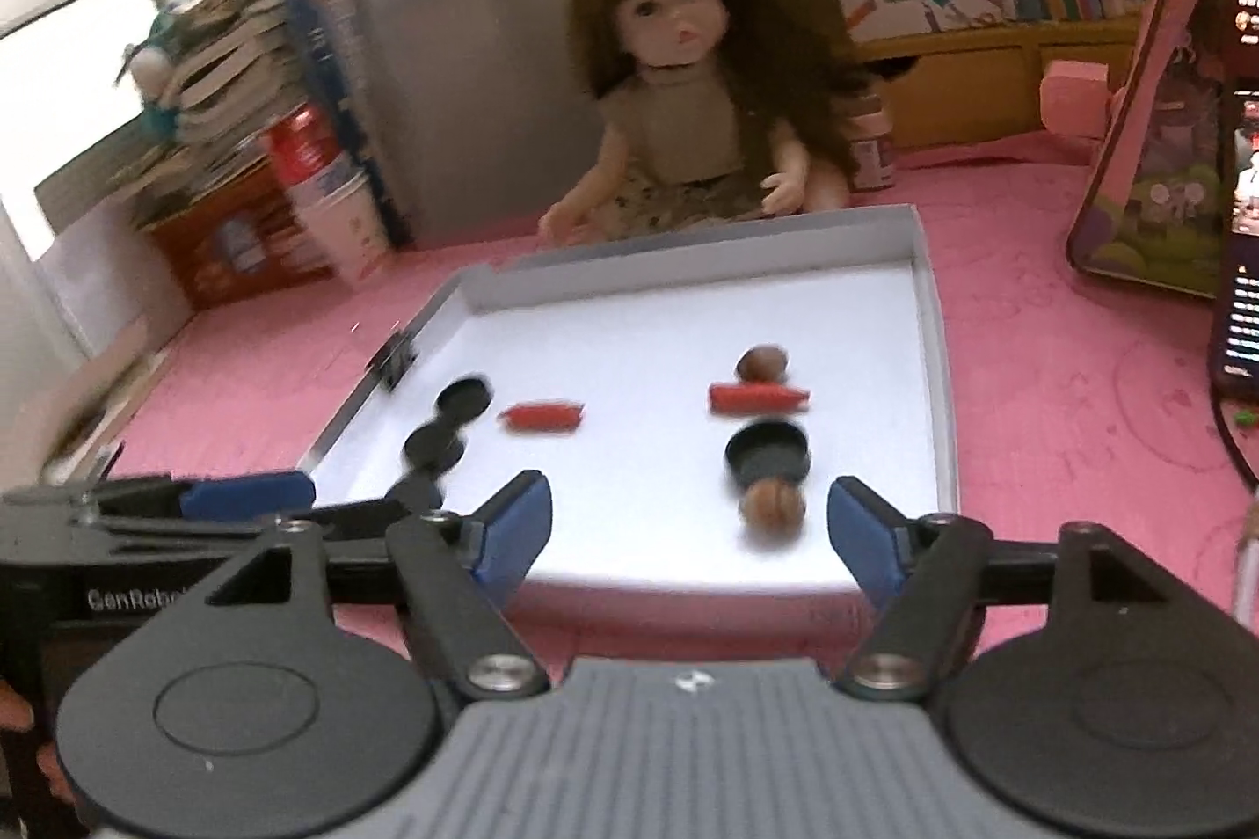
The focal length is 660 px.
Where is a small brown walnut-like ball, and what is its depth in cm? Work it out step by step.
Location: (774, 506)
Edge pixels: (743, 497), (803, 517)
Span in pixels = sqrt((803 - 743)**2 + (517 - 497)**2) = 63 px
Real span ~ 2.3 cm
Distance = focal length * real span / span in pixels = 660 * 2.3 / 63 = 24.1 cm
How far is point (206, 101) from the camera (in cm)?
51.2
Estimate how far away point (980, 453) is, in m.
0.238
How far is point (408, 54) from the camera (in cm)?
50.6
